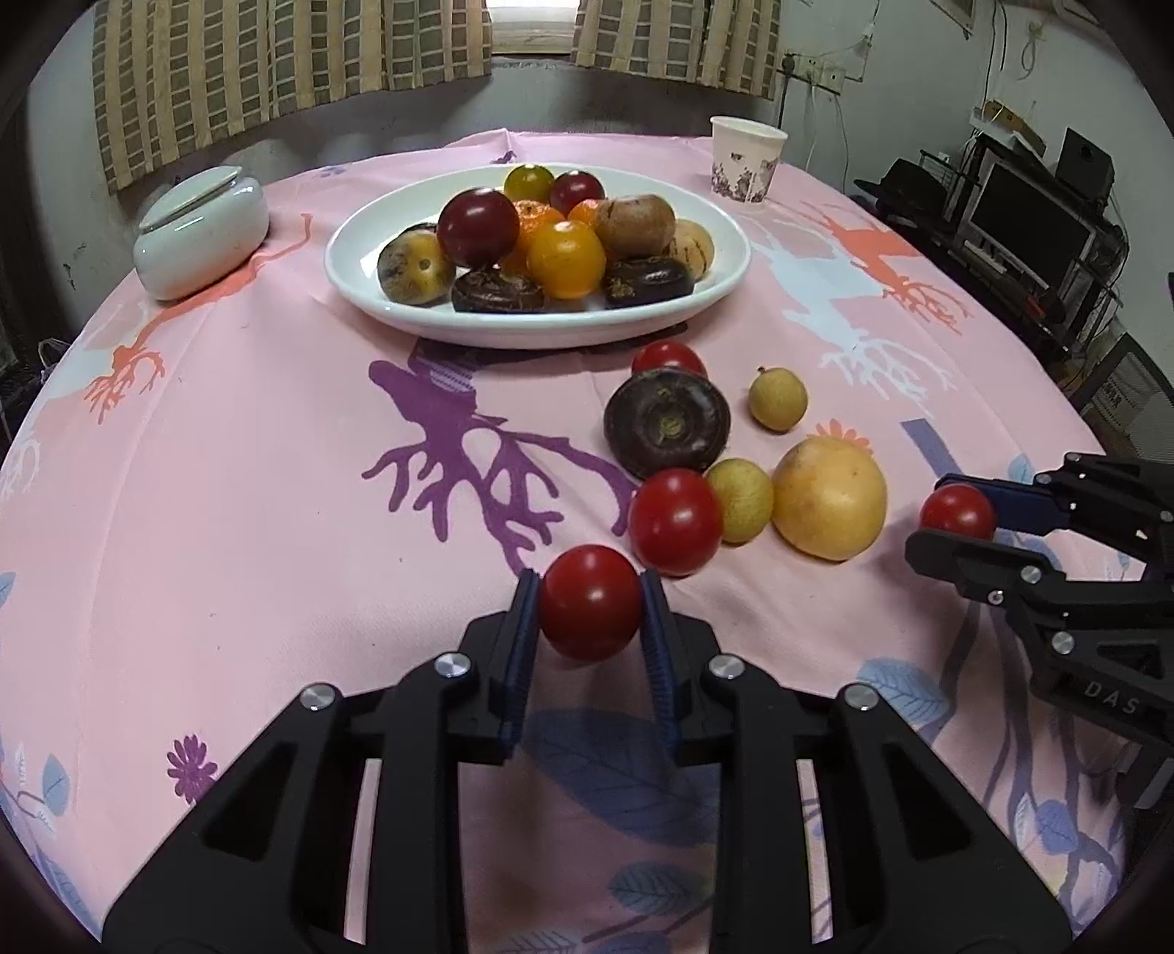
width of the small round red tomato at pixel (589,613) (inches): 1.0
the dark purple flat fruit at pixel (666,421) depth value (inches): 5.9
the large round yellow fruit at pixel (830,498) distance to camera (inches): 5.1
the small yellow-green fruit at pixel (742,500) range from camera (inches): 5.4
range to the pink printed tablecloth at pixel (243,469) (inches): 5.9
